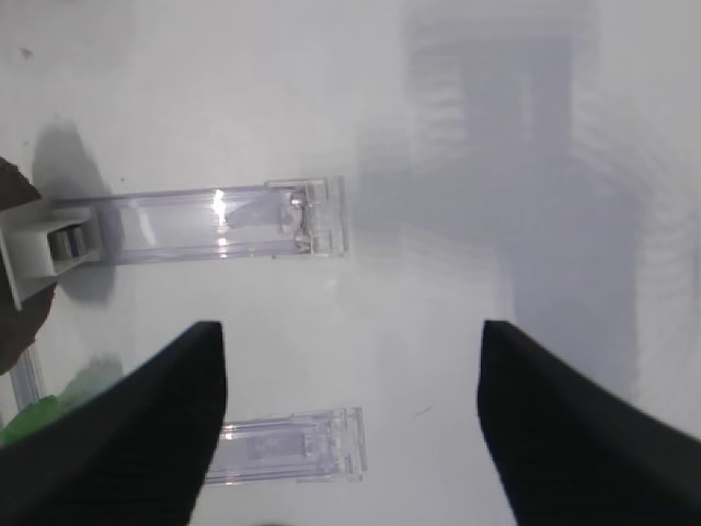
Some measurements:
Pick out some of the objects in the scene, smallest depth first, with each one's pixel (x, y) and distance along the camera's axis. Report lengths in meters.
- dark brown round object: [19, 330], 0.225 m
- clear plastic tray: [302, 216], 0.262 m
- green object: [99, 375], 0.281 m
- clear plastic tray: [325, 445], 0.291 m

